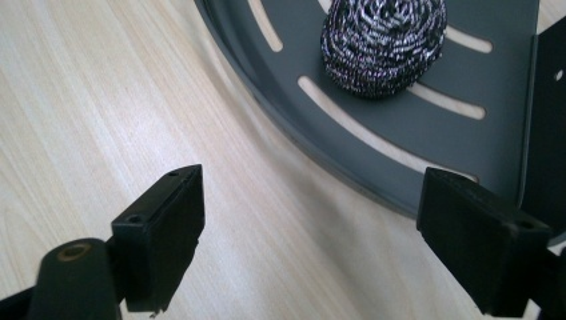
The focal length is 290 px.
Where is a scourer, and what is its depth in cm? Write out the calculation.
Pixel: (383, 44)
Edge pixels: (322, 49), (441, 49)
Apparent span = 441 - 322 = 119 px
Physical span ≈ 5.7 cm
Depth = focal length · physical span / apparent span = 290 · 5.7 / 119 = 13.9 cm
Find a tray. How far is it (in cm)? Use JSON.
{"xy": [429, 134], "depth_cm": 16.5}
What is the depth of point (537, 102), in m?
0.157
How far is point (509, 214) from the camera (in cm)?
6.7
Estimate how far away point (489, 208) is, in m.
0.070
